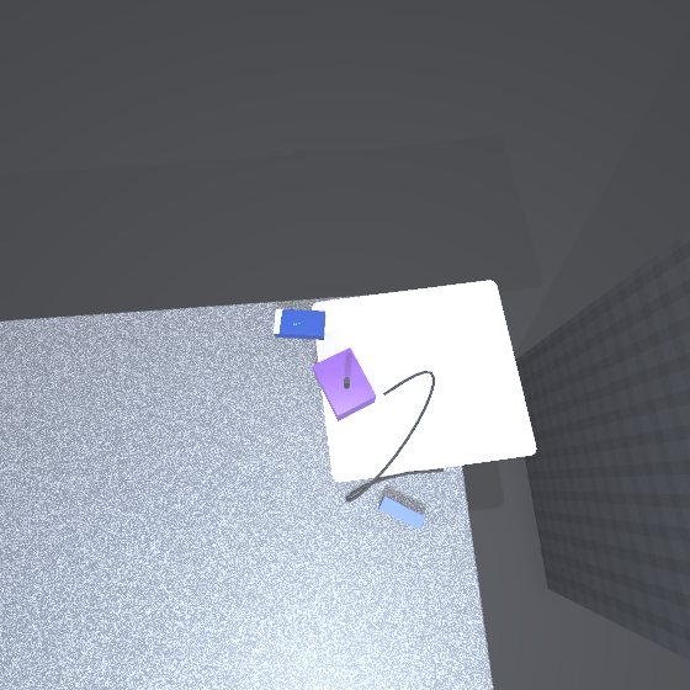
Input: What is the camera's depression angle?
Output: 74°
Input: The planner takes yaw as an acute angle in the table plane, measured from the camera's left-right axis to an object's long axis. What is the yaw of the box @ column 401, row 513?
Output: 26°
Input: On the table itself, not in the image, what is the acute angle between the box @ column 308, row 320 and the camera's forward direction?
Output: 87°
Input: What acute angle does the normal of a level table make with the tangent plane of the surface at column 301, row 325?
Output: 90°
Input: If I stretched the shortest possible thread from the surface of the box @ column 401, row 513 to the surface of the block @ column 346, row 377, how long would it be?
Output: 5.1 inches
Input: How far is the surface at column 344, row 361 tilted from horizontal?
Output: 0°
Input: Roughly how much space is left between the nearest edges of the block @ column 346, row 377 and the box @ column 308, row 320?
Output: 1.7 inches
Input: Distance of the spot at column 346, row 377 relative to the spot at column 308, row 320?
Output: 5.6 inches
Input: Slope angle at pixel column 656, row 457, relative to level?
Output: 90°
